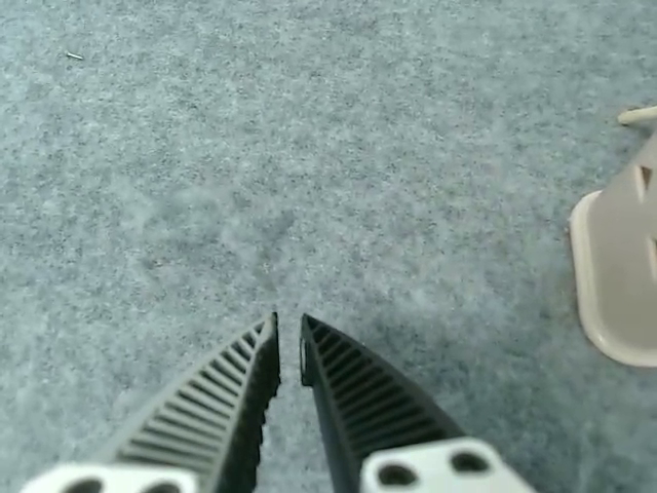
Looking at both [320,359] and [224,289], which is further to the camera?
[224,289]

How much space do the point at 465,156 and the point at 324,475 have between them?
4.94 inches

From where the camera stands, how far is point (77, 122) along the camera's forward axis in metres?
0.191

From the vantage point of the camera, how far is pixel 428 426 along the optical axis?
0.268ft

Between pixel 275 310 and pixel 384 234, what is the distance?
4.8 cm

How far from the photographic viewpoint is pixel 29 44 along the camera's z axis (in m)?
0.207

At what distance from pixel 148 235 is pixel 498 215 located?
13.0 cm

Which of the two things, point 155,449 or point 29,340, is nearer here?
point 155,449

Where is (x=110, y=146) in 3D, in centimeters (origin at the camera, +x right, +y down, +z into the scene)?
(-8.3, -3.8, 18.6)

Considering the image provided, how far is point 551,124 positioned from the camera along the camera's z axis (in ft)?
0.621

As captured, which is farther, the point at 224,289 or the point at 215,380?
the point at 224,289

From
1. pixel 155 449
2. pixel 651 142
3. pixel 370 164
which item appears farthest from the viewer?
pixel 370 164

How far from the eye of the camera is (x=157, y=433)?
83 mm

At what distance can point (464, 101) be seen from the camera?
0.639ft

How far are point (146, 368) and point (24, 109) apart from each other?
121 millimetres

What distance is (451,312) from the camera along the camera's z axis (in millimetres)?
160

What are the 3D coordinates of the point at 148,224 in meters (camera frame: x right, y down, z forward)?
(-0.063, -0.006, 0.174)

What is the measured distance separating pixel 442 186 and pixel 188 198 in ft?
0.320

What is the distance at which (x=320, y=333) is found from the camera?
0.117 metres

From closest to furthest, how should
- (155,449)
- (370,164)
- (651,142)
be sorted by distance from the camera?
(155,449), (651,142), (370,164)

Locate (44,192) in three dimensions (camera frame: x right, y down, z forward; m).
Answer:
(-0.104, -0.018, 0.178)

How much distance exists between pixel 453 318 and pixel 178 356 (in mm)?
94

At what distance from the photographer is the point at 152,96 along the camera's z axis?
0.647ft
